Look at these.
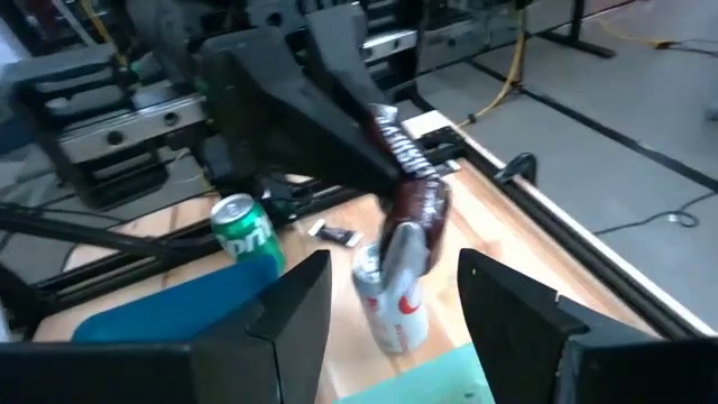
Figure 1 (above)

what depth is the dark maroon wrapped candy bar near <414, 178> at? ~4.9 in
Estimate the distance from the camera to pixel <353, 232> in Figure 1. ~21.8 in
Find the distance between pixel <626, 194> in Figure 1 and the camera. ~63.3 in
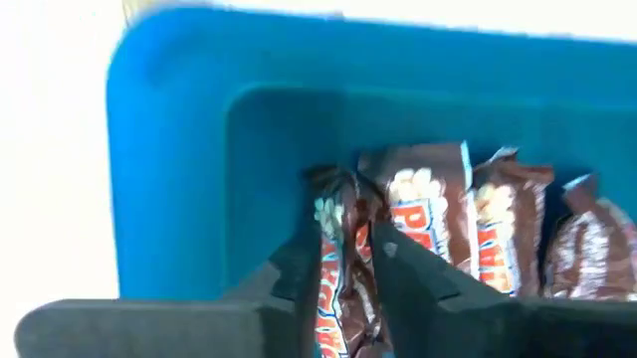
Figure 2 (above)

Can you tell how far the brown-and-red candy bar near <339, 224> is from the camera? ~4.4 in
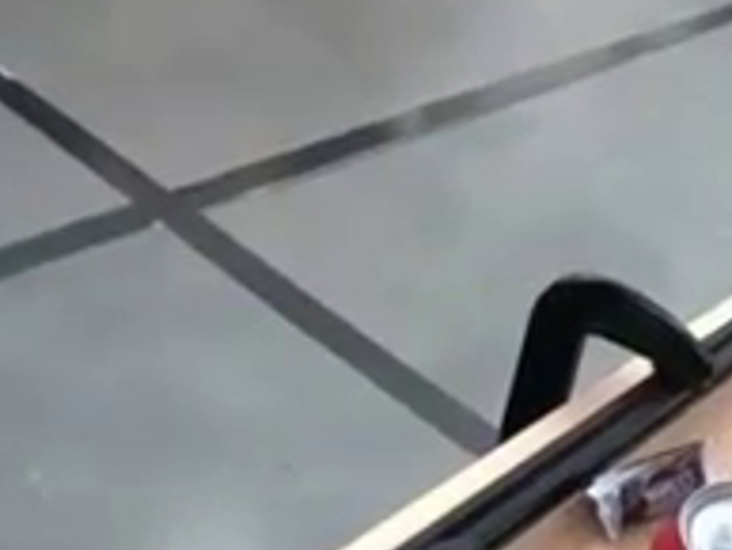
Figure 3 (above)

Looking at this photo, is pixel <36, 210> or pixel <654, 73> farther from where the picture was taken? pixel <654, 73>
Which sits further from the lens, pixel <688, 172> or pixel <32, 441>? pixel <688, 172>
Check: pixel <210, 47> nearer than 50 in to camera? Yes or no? no
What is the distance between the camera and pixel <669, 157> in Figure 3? ~106.7 in
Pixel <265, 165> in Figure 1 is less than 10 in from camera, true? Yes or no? yes
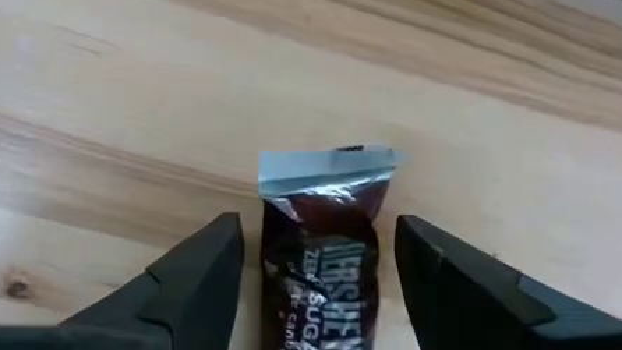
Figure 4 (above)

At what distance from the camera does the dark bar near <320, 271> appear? ~3.8 in
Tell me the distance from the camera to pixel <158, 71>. ~3.9 in
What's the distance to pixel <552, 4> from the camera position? ~4.6 in
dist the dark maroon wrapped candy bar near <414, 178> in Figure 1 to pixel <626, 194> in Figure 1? ~73.8 in
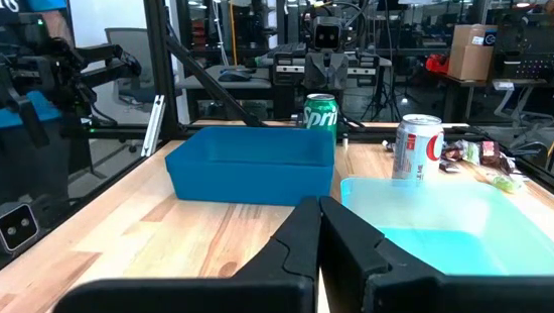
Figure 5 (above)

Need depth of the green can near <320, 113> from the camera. ~24.4 in
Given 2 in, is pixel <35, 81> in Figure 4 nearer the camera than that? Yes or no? no
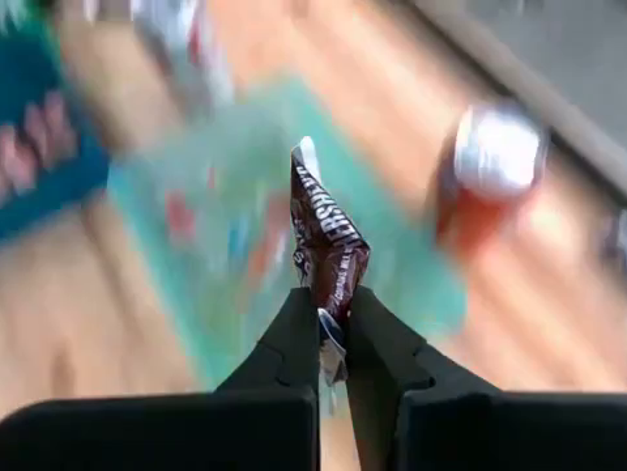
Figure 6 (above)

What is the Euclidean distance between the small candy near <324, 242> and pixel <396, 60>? ~15.6 in
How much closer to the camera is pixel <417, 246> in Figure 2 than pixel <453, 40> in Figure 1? 130.3 in
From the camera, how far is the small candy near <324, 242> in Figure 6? ~4.2 in
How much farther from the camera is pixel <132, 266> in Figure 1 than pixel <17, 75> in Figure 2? 17.9 in
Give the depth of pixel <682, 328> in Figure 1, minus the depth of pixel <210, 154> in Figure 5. -11.8 in
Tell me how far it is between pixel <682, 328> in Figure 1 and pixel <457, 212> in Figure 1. ~11.0 in
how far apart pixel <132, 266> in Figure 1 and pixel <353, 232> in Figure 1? ~14.3 in
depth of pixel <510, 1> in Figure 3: ~128.7 in
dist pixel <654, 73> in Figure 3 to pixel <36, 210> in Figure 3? ~60.9 in
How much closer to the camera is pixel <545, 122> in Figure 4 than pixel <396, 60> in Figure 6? 13.0 in
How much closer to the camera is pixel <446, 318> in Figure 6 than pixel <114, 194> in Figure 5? 7.2 in
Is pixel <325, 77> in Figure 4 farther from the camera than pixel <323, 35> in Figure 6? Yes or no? no
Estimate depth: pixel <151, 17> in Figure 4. ~3.8 in
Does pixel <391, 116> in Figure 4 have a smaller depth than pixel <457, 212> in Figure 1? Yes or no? yes
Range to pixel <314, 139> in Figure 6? ~16.4 in
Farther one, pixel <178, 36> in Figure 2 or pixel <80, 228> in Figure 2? pixel <80, 228> in Figure 2
